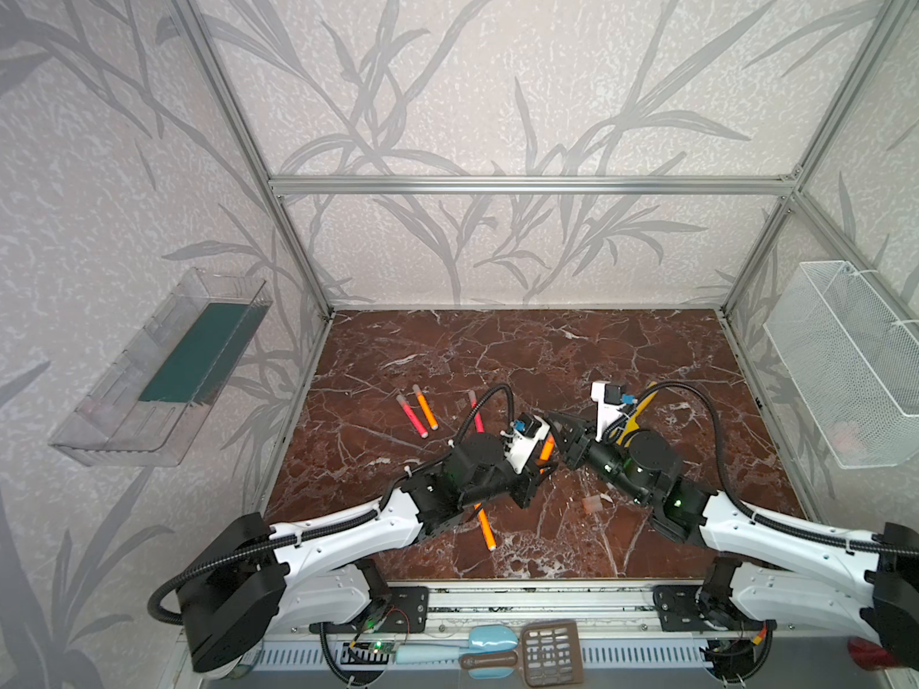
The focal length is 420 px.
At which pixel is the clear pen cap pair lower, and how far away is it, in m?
(592, 504), 0.868 m
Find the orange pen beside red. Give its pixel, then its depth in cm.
(417, 389), 105.1 cm
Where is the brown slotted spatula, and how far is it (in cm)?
(549, 654), 71.5 cm
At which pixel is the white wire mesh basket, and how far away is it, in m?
(878, 393), 0.634 m
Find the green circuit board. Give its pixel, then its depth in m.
(354, 653), 0.733 m
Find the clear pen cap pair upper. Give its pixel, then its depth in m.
(590, 506), 0.869 m
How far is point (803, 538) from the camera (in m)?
0.482
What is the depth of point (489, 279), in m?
1.207
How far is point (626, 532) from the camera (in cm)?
83.8
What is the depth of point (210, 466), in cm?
81.2
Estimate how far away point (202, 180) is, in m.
0.791
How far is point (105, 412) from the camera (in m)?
0.596
